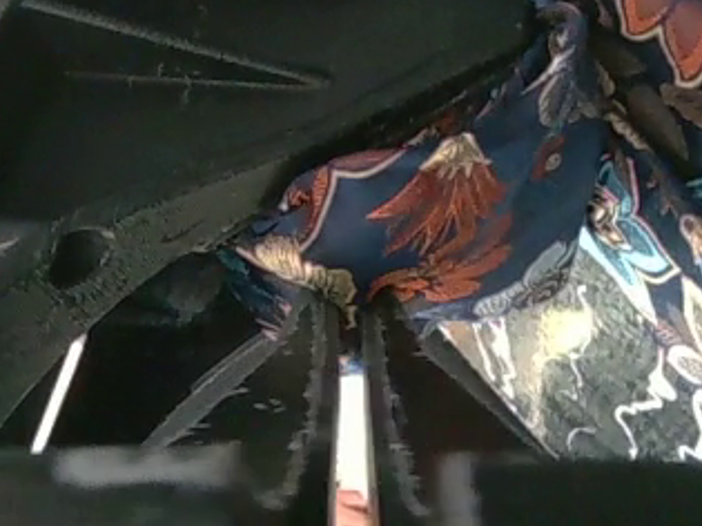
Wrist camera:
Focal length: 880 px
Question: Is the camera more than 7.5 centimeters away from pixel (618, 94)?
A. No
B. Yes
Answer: B

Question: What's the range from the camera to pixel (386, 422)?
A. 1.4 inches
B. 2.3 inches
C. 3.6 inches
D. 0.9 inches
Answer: C

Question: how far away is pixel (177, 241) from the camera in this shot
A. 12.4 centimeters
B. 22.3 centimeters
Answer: A

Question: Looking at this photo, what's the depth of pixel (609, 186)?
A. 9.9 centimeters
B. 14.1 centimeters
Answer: B

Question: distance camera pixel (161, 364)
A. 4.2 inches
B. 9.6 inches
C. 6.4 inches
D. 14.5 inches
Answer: C

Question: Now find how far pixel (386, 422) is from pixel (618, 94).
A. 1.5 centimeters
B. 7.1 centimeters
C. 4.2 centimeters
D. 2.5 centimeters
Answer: B

